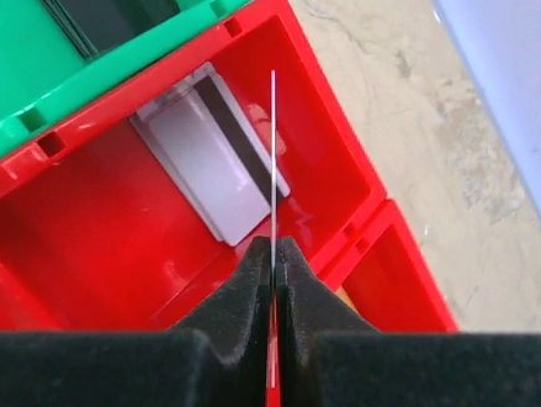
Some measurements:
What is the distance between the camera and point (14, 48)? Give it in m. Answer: About 0.223 meters.
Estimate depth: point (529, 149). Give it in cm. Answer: Estimated at 48.9 centimeters.
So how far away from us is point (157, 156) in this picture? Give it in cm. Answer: Depth: 25.8 centimeters.
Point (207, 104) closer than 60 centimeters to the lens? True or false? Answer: True
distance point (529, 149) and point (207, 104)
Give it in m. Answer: About 0.371 meters apart.
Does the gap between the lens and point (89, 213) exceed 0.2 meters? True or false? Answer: True
